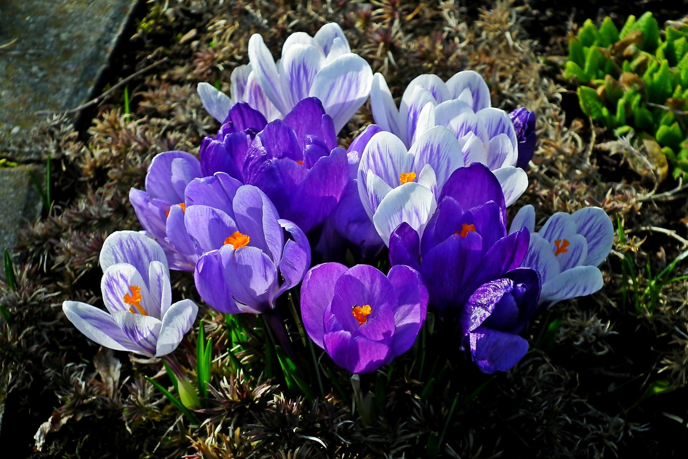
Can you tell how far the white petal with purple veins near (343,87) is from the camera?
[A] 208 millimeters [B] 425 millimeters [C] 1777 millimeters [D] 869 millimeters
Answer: B
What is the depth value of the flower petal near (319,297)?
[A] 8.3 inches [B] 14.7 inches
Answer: B
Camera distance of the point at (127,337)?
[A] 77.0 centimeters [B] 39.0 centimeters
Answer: B
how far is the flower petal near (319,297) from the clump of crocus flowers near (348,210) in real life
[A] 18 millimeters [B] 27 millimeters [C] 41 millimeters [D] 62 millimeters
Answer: C
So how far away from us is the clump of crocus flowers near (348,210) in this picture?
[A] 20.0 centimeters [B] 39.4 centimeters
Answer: B
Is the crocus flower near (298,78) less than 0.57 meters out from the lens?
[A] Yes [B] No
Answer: A
